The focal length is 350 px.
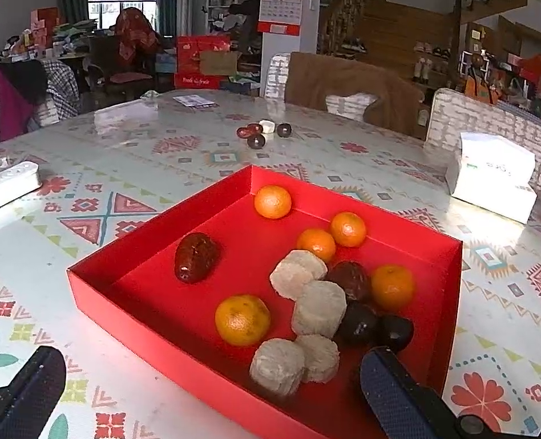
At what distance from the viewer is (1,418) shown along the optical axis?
0.05 metres

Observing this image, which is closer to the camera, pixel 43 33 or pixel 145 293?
pixel 145 293

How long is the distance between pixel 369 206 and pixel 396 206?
0.11 meters

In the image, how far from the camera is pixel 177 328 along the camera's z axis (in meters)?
0.21

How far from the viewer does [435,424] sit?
0.218 ft

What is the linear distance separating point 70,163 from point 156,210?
206mm

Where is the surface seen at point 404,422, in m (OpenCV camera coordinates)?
(0.037, 0.052, 0.077)

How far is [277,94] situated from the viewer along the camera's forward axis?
1.06 m

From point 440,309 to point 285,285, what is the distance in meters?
0.14

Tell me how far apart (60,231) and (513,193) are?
1.912 ft

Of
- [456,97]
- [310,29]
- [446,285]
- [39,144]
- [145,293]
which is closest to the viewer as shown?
[145,293]

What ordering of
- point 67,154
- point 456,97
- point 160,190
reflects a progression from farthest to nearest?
point 456,97
point 67,154
point 160,190

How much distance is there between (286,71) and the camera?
3.373 ft

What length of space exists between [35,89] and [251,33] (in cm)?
221.7

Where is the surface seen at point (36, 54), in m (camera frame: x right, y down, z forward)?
(-2.647, -2.053, 3.144)

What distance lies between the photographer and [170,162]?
0.46 m

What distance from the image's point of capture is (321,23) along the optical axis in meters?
3.23

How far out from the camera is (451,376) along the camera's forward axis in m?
0.21

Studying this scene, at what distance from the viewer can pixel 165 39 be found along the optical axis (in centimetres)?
343.2

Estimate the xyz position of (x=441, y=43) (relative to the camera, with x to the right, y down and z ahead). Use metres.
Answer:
(2.017, -2.011, 3.308)

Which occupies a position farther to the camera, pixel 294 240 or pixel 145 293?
pixel 294 240

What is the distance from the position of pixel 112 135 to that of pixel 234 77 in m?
2.38

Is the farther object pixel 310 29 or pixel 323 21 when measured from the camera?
pixel 323 21
